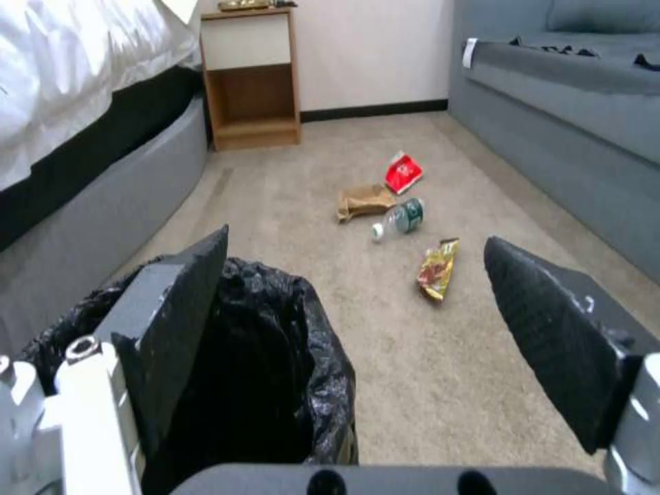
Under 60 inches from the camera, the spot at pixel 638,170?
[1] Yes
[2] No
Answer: 1
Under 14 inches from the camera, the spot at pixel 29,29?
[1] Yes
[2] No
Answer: 2
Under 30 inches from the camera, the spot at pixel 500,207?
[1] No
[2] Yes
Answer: 1
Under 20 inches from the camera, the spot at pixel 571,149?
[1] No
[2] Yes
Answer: 1
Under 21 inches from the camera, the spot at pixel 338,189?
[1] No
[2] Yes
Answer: 1
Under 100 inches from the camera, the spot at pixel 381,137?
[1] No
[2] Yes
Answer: 2
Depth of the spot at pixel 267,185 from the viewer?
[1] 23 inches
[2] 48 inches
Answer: 2
